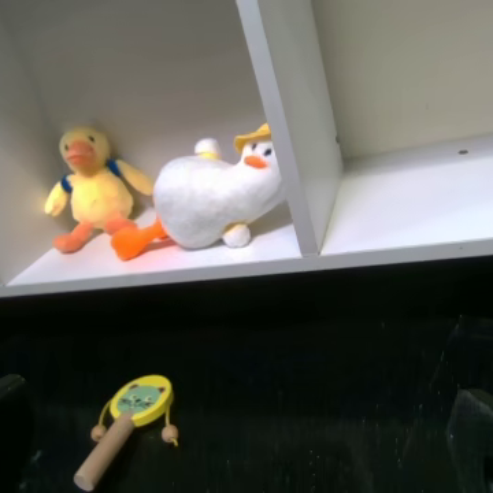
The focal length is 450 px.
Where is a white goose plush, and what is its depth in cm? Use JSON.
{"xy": [214, 193], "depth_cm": 34.9}
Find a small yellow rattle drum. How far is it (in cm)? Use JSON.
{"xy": [141, 403], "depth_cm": 34.1}
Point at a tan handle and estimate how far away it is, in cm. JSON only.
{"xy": [104, 452], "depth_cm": 30.4}
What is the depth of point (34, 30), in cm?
46.9
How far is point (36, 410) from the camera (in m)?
0.396
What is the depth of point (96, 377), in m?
0.414
